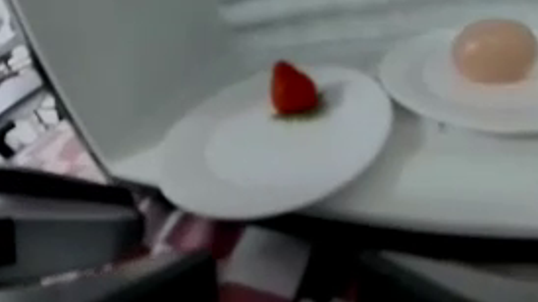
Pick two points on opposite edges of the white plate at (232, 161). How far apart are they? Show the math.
Physical size ~ 15.0 cm
Opposite edges: (166, 191), (385, 94)
Size in the image = sqrt((385 - 166)**2 + (191 - 94)**2) = 240 px
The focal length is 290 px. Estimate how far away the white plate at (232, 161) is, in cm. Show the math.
Depth = focal length * physical size / size in the image = 290 * 15.0 / 240 = 18.1 cm
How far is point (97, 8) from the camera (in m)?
0.208
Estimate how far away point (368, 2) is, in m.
0.273
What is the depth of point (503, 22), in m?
0.155
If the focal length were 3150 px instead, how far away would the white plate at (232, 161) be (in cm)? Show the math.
Depth = focal length * physical size / size in the image = 3150 * 15.0 / 240 = 196.9 cm
